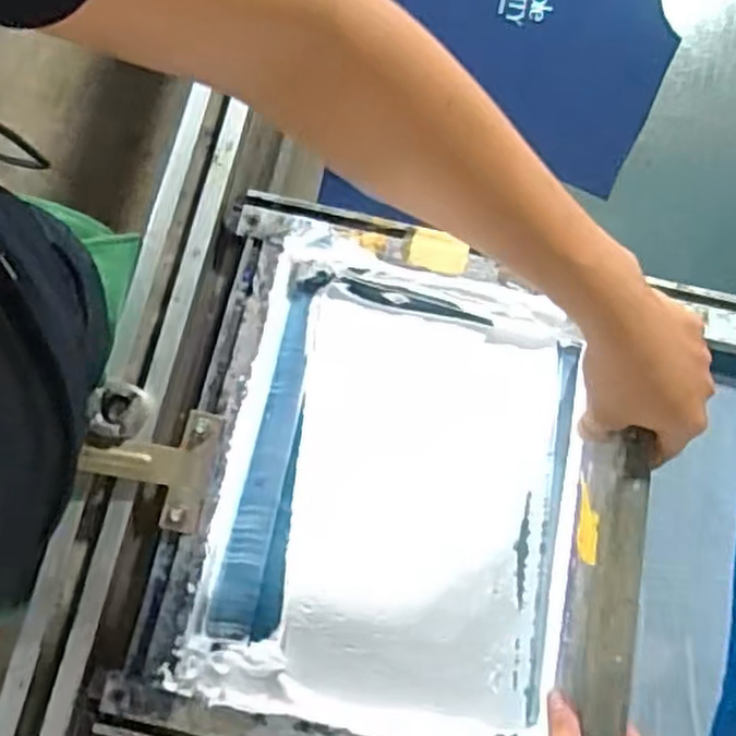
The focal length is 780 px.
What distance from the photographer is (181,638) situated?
590 millimetres

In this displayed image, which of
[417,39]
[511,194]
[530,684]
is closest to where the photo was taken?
[417,39]

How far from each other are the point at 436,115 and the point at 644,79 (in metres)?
0.410

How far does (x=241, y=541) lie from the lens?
0.619 meters

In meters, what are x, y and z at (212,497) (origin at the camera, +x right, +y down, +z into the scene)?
(-0.113, 0.092, 0.600)

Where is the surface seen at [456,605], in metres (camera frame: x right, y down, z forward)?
(0.066, 0.172, 0.603)

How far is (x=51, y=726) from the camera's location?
59.3 centimetres

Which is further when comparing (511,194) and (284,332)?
(284,332)

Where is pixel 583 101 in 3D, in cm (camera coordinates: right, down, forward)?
(20.0, -24.6, 69.0)

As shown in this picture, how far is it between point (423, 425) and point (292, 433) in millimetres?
103

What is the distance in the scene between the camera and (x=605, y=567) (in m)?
0.488

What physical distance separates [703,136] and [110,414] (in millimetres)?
528

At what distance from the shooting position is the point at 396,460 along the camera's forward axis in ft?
2.073

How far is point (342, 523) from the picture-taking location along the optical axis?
24.66 inches

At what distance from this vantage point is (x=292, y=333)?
2.096 ft

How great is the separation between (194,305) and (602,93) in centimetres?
40.8

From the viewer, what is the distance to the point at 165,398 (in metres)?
0.619

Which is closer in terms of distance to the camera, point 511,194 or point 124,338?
point 511,194

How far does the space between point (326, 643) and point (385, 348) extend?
0.723ft

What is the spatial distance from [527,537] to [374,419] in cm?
14.6

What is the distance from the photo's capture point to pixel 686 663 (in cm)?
58.9

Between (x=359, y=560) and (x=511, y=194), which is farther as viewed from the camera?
(x=359, y=560)

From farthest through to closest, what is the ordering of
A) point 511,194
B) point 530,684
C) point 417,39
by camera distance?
1. point 530,684
2. point 511,194
3. point 417,39
